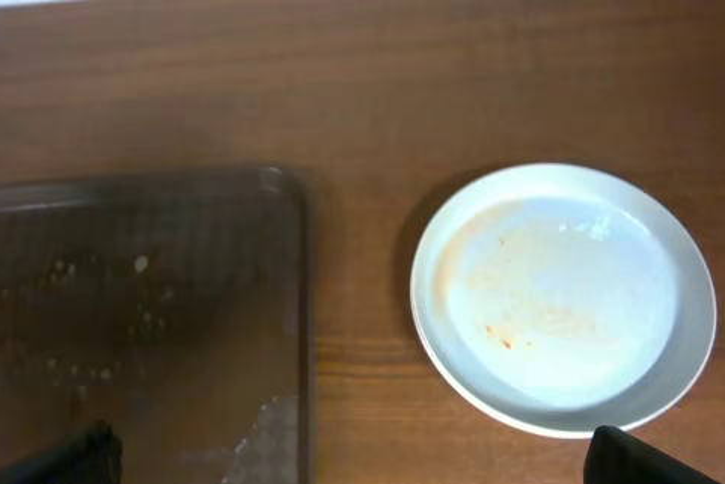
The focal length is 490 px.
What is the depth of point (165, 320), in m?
0.36
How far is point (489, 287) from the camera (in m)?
0.34
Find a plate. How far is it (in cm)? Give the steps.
Pixel: (562, 294)
Edges: (410, 301), (715, 301)
Span in pixels = 715 - 410 = 305 px
Real span ≈ 19.2 cm
Distance = focal length × real span / span in pixels = 490 × 19.2 / 305 = 30.8 cm
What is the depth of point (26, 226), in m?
0.41
